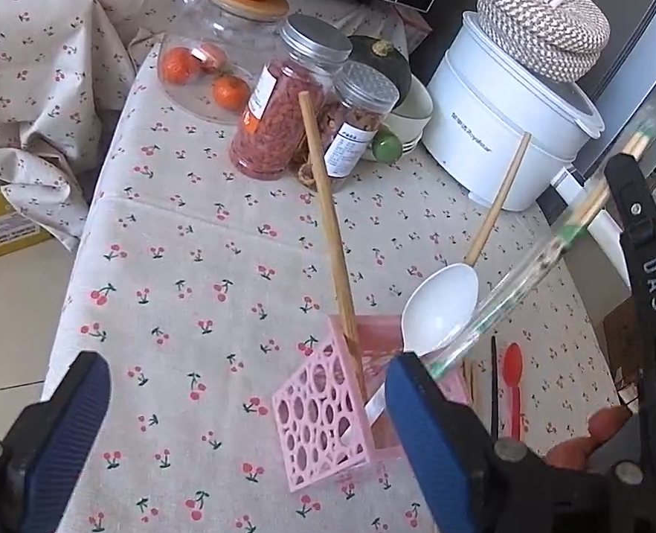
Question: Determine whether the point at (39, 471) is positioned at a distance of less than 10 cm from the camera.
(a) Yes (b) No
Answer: a

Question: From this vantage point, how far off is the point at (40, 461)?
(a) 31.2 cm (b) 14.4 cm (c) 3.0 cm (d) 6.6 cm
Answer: d

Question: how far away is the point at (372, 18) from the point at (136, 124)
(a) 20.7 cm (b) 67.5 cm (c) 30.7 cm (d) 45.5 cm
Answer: d

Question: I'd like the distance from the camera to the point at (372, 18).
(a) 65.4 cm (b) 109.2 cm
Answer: a

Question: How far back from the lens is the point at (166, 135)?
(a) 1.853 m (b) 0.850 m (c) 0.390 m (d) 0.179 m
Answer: c

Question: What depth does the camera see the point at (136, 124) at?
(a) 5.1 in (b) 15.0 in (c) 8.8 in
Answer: b

